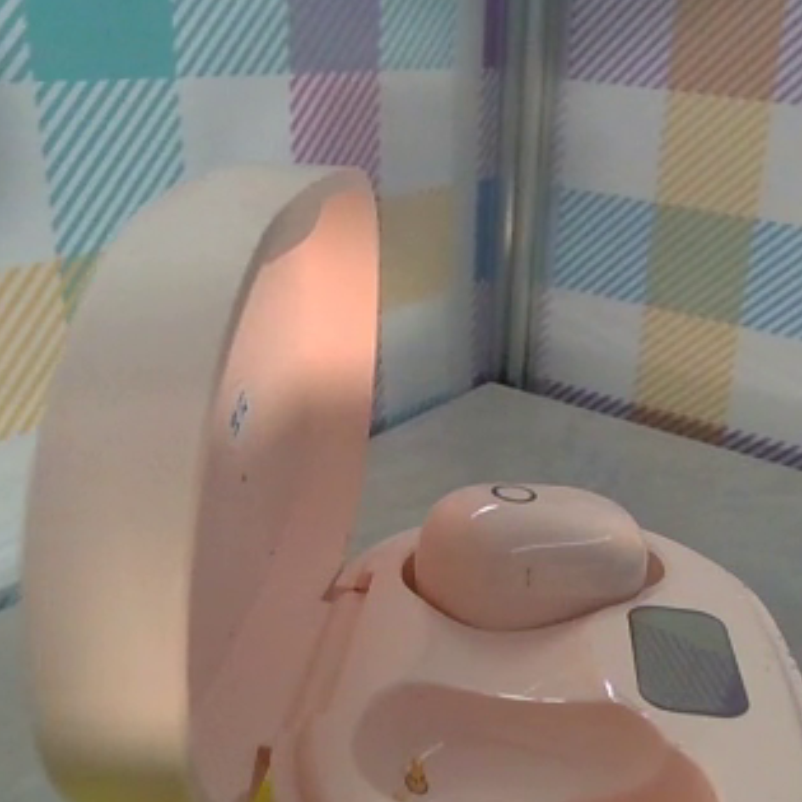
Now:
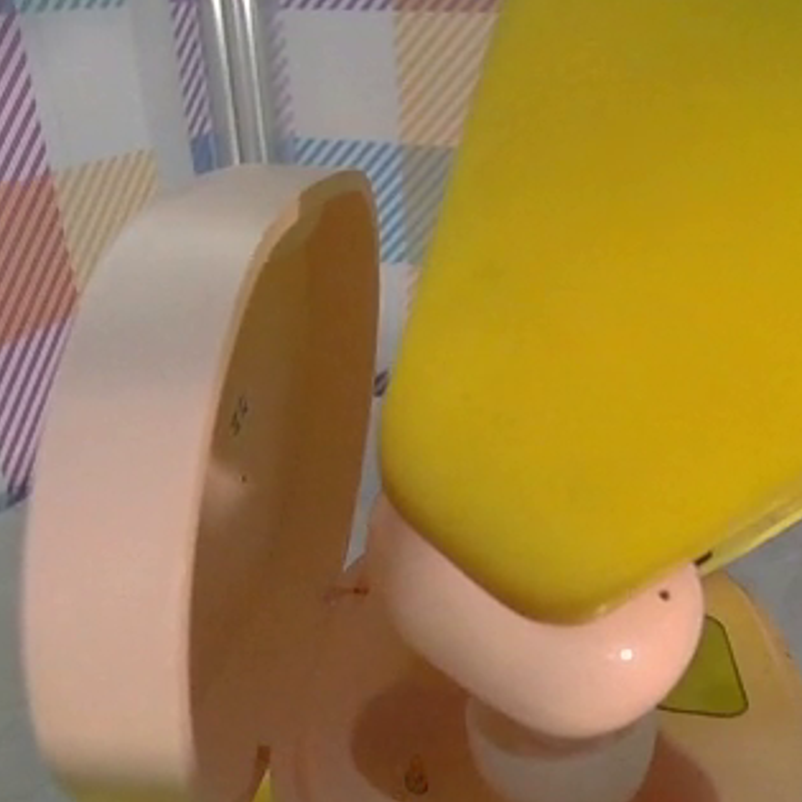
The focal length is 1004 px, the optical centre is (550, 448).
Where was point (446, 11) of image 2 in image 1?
[714, 95]
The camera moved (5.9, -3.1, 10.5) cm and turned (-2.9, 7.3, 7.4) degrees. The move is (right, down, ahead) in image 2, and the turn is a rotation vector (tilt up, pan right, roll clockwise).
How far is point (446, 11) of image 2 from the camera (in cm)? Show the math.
Same point in image 1: (714, 95)
Lens distortion: small
With the camera's turn undone = (714, 95) rotated by (2.9, -7.3, -7.4) degrees = (537, 30)
Parallax in x = 537 - 446 = 91 px
Pixels from centre = 537 - 550 = -13 px
Depth = (focal length × move right - pixels from centre × move ahead) / parallax = (1004 × 5.9 - (-13) × 10.5) / 91 = (5923.6 - (-136.5)) / 91 = 6060.1 / 91 = 66.6 cm
